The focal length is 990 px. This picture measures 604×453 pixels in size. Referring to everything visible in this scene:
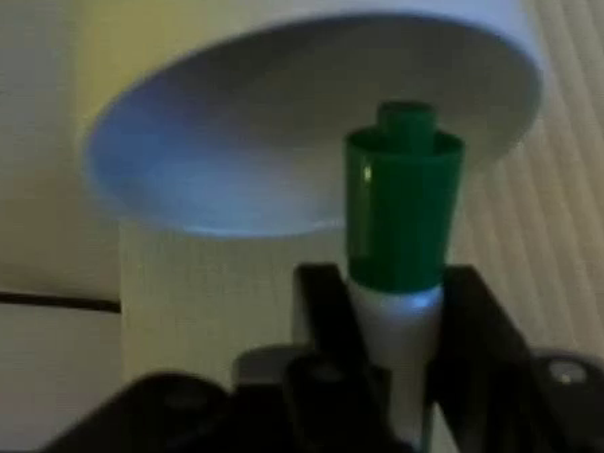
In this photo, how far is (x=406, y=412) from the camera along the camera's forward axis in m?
0.17

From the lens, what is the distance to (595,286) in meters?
0.23

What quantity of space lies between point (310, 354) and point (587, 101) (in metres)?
0.14

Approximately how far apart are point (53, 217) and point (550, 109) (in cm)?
26.2

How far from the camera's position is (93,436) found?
0.366 feet

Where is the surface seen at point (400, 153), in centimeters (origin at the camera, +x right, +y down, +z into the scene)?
(1.4, -1.1, 14.9)

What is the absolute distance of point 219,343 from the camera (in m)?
0.29

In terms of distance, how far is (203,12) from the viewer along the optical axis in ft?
0.49

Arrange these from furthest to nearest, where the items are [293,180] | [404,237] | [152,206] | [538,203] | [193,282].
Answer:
[193,282]
[538,203]
[293,180]
[152,206]
[404,237]

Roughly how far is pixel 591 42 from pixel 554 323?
71 mm

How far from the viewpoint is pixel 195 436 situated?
11.3 centimetres

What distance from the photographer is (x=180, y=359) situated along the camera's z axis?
0.959 ft

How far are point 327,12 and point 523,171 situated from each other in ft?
0.38

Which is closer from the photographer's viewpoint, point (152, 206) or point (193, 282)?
point (152, 206)

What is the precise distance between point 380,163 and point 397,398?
0.04 metres

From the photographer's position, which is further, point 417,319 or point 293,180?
point 293,180

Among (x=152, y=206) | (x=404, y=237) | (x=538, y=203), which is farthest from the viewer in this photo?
(x=538, y=203)

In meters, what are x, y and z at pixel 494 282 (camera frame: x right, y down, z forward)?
(0.046, 0.013, 0.244)

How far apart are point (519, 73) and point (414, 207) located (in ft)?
0.12

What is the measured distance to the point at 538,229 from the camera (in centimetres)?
24.2

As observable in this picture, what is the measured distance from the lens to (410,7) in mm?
149

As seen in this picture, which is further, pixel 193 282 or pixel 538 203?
pixel 193 282

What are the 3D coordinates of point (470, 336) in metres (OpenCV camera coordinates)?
(0.025, 0.016, 0.151)
